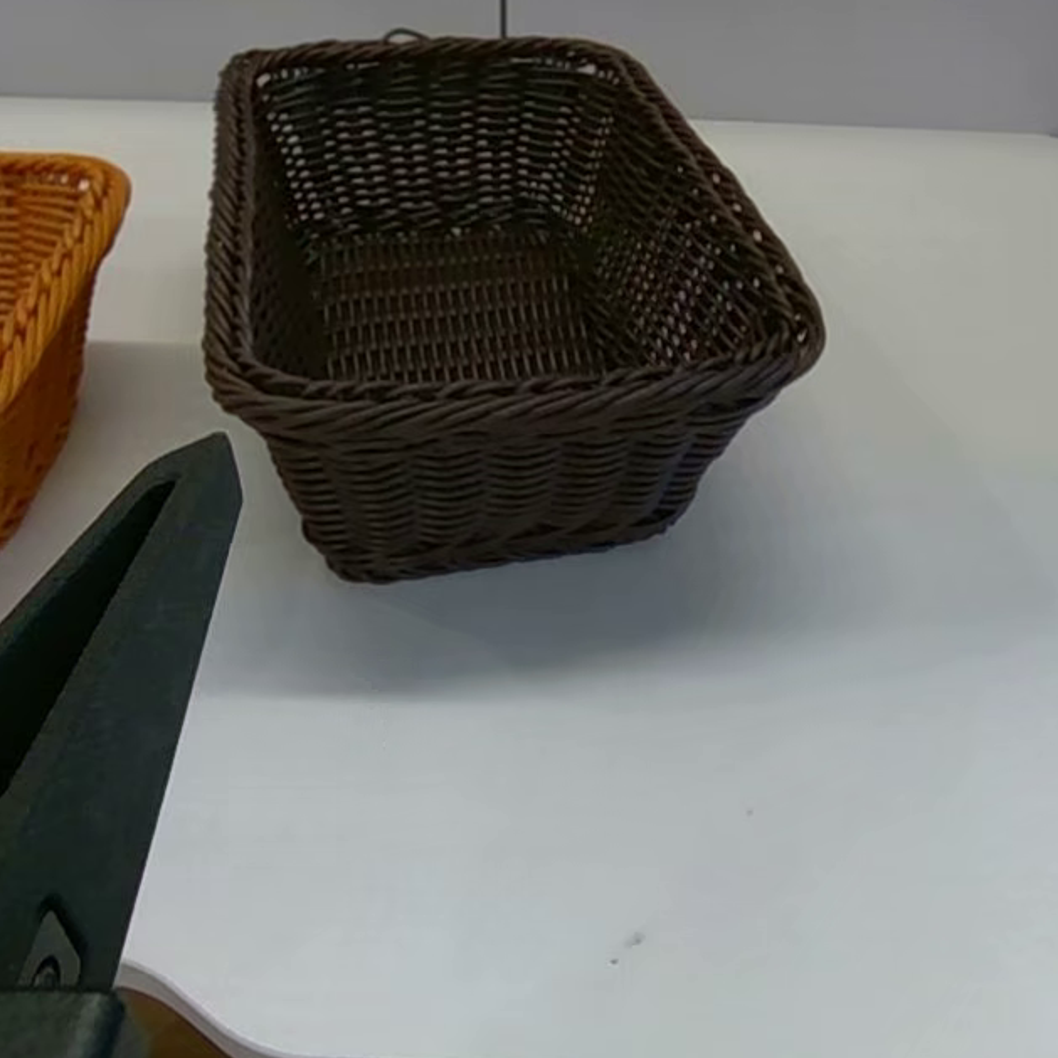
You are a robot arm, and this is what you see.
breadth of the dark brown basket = 20.0 cm
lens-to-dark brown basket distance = 53.7 cm
